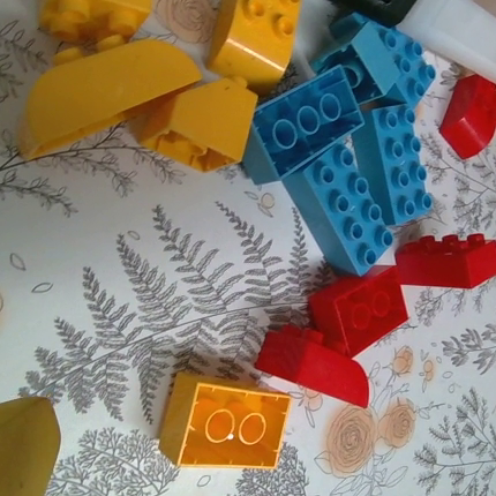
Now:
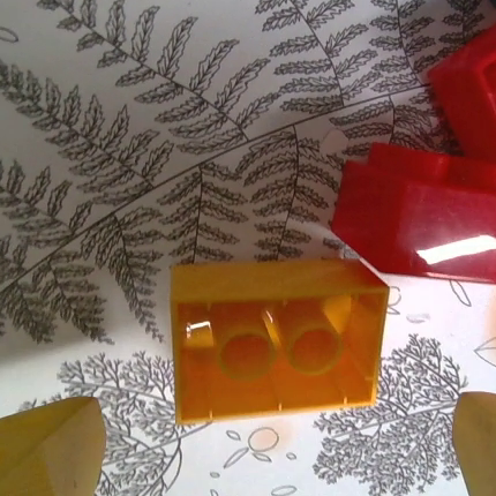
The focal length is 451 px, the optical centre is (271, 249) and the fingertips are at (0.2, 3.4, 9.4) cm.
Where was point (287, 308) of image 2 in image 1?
[245, 400]
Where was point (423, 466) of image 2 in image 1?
out of view
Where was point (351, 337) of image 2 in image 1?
[269, 424]
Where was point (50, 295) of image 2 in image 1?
[98, 380]
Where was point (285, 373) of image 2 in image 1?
[235, 441]
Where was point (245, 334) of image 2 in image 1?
[222, 412]
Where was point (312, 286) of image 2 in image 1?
[257, 390]
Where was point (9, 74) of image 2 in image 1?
[128, 253]
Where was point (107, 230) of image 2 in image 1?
[145, 345]
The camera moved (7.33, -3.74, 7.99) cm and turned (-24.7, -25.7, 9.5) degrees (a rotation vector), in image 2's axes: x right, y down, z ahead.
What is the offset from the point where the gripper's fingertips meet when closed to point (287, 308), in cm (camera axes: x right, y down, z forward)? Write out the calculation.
Match in image 1: (245, 400)
Lens distortion: small
Corrected for the turn = (245, 400) rotated by (24.7, 25.7, -9.5) degrees = (466, 186)
Disparity in x = 466 - 287 = 179 px
Pixels from centre = 466 - 271 = 195 px
Depth = (focal length × move right - pixels from centre × move ahead) / disparity = (451 × 7.33 - 195 × 7.99) / 179 = (3305.83 - 1558.05) / 179 = 1747.78 / 179 = 9.8 cm
Right of the camera = (x - centre x) × depth / focal length = (287 - 271) × 9.8 / 451 = 0.3 cm
Down from the camera = (y - centre y) × depth / focal length = (308 - 249) × 9.8 / 451 = 1.3 cm
From the fingertips = (right, down, depth) - fingertips = (0.3, 1.3, 9.8) - (0.2, 3.4, 9.4) = (0.1, -2.1, 0.4) cm
Between the fingers? maybe
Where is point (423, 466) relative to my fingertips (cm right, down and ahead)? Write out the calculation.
Match in image 1: out of view, so can't triangulate
Depth by eye ≈ 15.2 cm
Right of the camera = (x - centre x) × depth / focal length = (423 - 271) × 15.2 / 451 = 5.1 cm
Down from the camera = (y - centre y) × depth / focal length = (466 - 249) × 15.2 / 451 = 7.3 cm
From the fingertips = (right, down, depth) - fingertips = (5.1, 7.3, 15.2) - (0.2, 3.4, 9.4) = (4.9, 3.9, 5.8) cm
Between the fingers? no
